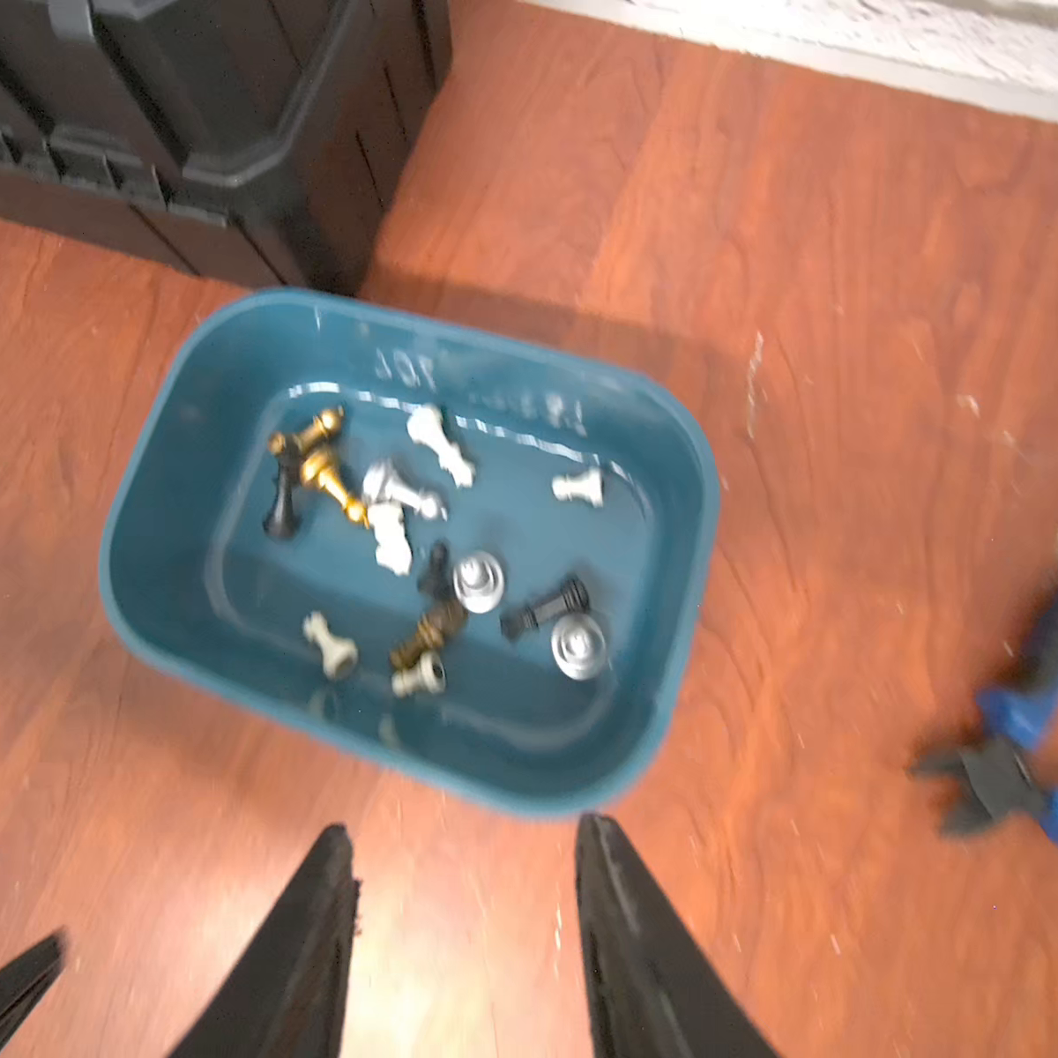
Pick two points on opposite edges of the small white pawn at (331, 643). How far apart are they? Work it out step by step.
Actual span ≈ 3.3 cm
Edge pixels: (315, 612), (348, 674)
Span in the image = √((348 − 315)² + (674 − 612)²) = 70 px
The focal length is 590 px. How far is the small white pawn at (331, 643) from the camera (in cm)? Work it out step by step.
Distance = focal length × actual span / span in the image = 590 × 3.3 / 70 = 27.8 cm
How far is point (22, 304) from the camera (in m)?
0.389
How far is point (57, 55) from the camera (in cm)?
21.1
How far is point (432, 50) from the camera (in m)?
0.339
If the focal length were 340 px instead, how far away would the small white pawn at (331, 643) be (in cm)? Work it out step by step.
Distance = focal length × actual span / span in the image = 340 × 3.3 / 70 = 16.0 cm
